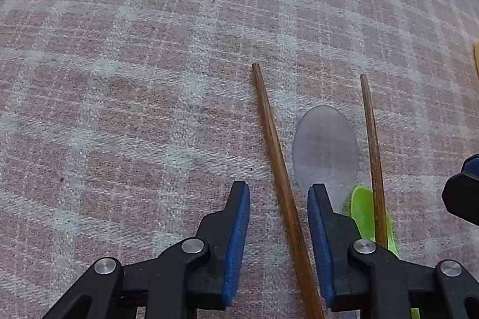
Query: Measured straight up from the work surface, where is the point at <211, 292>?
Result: approx. 0.050 m
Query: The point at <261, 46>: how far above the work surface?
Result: approx. 0.000 m
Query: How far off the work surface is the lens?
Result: approx. 0.129 m
